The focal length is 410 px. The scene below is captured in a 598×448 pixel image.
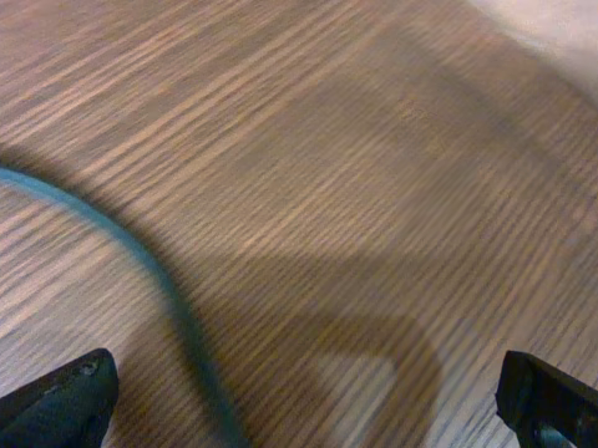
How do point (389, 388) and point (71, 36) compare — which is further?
point (71, 36)

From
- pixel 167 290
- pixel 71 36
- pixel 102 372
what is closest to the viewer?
pixel 102 372

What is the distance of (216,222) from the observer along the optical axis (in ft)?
0.386

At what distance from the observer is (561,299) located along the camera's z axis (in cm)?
12.4

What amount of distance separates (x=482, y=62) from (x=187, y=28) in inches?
4.27

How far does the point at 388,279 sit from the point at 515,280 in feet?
0.137

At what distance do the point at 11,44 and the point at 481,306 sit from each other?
166mm

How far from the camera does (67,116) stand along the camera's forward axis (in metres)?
0.122

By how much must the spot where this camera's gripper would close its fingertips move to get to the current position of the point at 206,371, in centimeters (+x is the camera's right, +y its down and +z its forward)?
(-2.7, 0.3, 1.0)

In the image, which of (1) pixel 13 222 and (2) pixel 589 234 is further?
(2) pixel 589 234

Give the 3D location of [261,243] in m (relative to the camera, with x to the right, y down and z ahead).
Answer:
(-0.011, 0.006, 0.117)

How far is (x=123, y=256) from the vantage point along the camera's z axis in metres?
0.112

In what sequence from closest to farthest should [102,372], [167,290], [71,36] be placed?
1. [102,372]
2. [167,290]
3. [71,36]

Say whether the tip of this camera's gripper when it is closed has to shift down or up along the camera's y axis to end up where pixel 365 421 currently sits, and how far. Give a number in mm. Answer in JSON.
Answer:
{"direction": "down", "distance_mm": 18}

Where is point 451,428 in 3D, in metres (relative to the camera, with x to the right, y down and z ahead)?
(0.042, 0.056, 0.108)

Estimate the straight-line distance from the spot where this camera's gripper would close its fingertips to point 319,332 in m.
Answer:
0.017

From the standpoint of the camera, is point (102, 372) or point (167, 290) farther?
point (167, 290)

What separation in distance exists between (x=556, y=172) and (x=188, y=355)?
0.442 feet

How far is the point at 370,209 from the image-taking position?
0.411 feet

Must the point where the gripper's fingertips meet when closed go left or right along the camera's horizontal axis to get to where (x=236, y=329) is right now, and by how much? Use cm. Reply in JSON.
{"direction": "left", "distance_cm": 2.0}

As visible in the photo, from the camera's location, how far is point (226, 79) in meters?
0.133

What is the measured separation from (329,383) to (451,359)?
0.119 feet

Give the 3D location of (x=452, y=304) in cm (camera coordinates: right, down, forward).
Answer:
(4.6, 2.4, 11.9)

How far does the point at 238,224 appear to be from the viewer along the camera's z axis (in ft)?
0.388

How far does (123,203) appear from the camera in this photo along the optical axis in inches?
4.57

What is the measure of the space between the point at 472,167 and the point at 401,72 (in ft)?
0.139

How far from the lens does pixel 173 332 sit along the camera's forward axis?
10.7cm
